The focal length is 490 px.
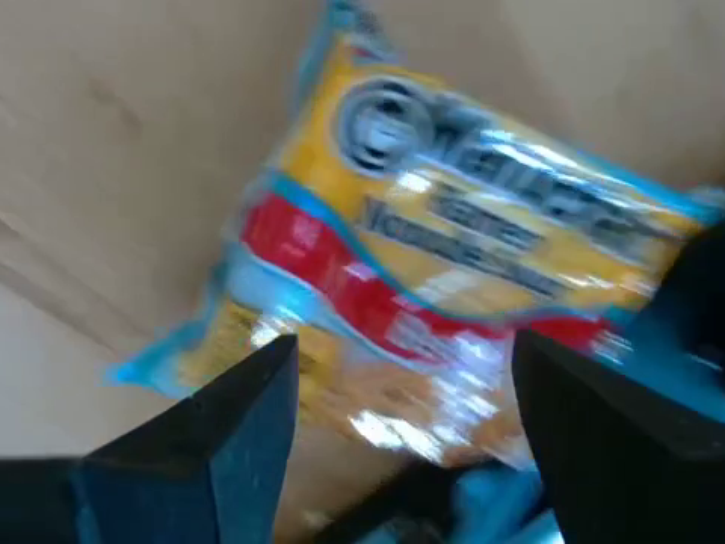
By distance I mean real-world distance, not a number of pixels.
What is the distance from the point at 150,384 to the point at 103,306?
0.035m

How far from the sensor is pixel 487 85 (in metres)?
0.137

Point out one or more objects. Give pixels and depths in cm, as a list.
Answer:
- yellow-and-red packet [458, 302]: 13.0 cm

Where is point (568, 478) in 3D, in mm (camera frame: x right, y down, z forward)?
(35, 35, 82)

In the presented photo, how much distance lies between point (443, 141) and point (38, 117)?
100 mm

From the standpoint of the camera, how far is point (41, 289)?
5.48 inches

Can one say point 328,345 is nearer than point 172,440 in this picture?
No

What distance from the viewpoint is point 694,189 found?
0.541 ft

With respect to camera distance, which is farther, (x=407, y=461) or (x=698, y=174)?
(x=407, y=461)

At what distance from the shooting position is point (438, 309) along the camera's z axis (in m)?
0.130

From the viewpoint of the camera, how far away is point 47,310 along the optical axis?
142mm

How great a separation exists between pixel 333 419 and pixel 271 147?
77mm

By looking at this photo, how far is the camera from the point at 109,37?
116mm

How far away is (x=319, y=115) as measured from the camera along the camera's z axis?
108mm

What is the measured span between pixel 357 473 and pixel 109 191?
0.138 metres

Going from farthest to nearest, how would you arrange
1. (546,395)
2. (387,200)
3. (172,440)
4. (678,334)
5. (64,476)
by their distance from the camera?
1. (678,334)
2. (387,200)
3. (546,395)
4. (172,440)
5. (64,476)

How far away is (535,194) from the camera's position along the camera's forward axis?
12.2 cm

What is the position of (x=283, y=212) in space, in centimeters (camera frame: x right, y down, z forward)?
(-1.8, -1.4, 11.3)
